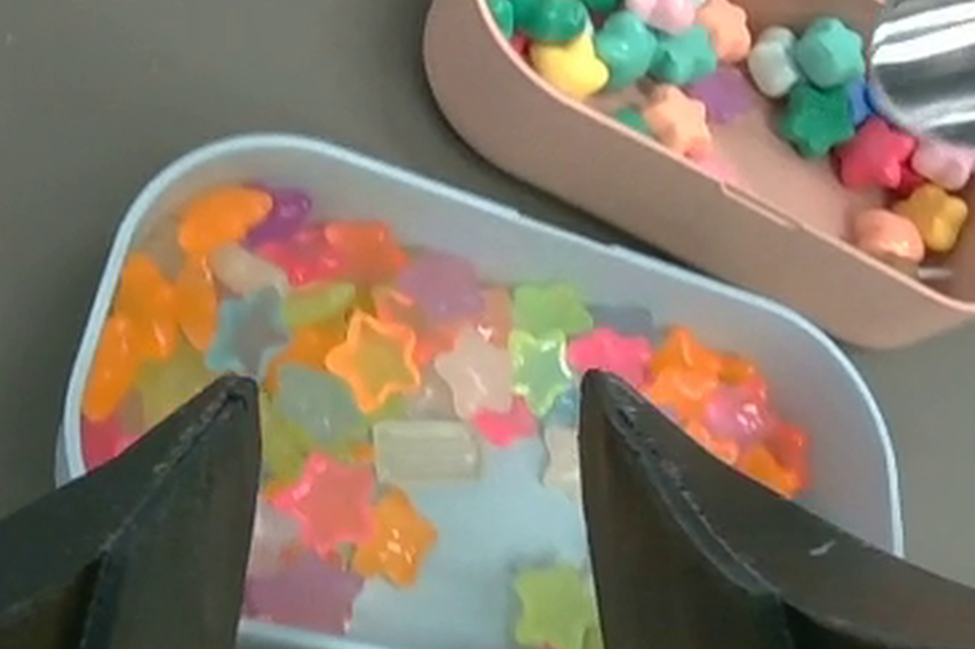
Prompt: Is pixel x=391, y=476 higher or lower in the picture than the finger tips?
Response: lower

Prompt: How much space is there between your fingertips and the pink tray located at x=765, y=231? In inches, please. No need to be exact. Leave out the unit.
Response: 6

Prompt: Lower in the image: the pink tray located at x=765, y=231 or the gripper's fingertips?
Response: the gripper's fingertips

